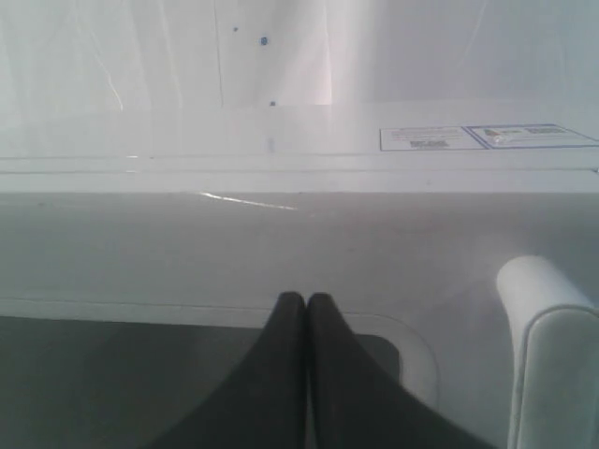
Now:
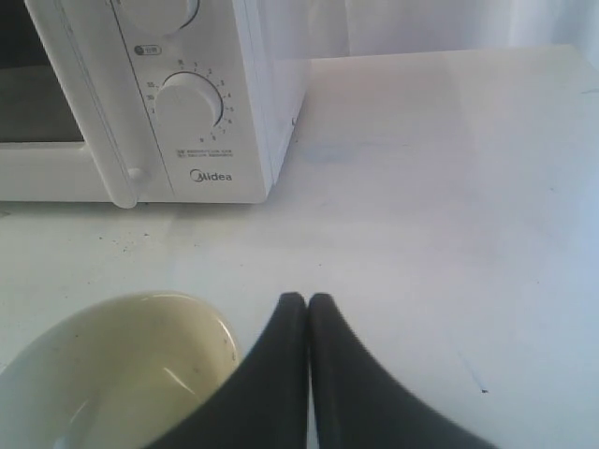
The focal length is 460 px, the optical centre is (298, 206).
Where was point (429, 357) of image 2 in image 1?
out of view
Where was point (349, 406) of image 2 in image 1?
on the gripper
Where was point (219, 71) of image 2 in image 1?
out of view
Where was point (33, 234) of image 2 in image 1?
out of view
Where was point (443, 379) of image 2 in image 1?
out of view
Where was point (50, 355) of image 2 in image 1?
out of view
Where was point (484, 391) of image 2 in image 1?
out of view
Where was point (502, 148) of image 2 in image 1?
out of view
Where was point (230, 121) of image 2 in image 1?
out of view
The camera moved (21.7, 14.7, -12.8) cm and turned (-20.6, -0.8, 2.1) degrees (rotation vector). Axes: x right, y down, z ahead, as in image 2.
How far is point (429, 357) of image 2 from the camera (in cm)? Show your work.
Same point in image 1: out of view, so can't triangulate
Estimated depth ~ 29.3 cm
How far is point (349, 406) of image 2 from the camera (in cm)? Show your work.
Same point in image 1: it moves with the camera, so can't triangulate
Estimated depth ~ 7.0 cm
